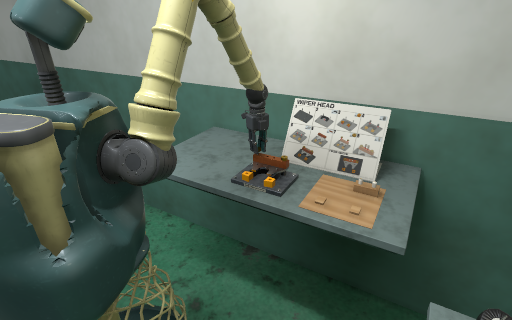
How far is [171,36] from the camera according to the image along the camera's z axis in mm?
759

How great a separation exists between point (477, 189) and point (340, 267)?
854 millimetres

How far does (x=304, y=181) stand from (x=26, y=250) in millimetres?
921

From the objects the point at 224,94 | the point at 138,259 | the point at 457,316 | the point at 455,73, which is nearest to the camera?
the point at 457,316

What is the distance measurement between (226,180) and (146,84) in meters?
0.585

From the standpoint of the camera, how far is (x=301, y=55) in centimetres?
141.3

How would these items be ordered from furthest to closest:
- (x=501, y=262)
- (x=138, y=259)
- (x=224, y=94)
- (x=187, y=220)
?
1. (x=187, y=220)
2. (x=224, y=94)
3. (x=501, y=262)
4. (x=138, y=259)

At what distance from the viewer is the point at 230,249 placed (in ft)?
6.870

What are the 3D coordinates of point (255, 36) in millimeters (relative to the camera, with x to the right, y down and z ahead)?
(-2, -612, 1492)

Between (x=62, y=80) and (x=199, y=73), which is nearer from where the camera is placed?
(x=199, y=73)

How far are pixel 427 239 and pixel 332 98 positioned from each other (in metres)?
0.818

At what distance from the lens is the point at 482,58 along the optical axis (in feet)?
3.553

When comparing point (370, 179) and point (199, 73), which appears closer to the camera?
point (370, 179)

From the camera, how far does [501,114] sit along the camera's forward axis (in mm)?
1118

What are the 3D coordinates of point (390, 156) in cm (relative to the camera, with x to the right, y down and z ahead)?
(61.8, -1.6, 138.4)

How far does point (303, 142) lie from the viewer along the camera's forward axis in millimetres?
1369

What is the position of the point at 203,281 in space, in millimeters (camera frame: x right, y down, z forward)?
(-322, 746, 1849)

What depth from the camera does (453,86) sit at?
1.160m

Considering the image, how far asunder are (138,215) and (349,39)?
3.545 ft

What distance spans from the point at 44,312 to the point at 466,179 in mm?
1498

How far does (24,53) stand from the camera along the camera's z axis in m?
2.661

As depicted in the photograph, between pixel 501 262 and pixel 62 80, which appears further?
pixel 62 80

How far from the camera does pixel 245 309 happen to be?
167.0cm
